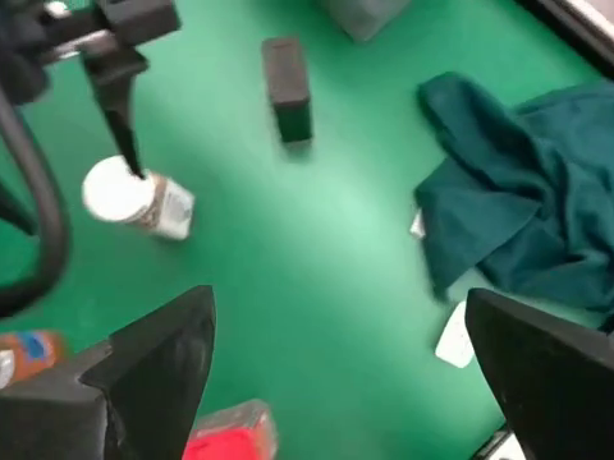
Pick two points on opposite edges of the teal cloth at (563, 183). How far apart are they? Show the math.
Physical span ≈ 18.7 cm
Edge pixels: (557, 299), (569, 89)
Span in pixels = sqrt((569 - 557)^2 + (299 - 89)^2) = 210 px
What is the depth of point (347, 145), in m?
0.39
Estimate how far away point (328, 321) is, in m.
0.37
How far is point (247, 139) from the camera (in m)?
0.40
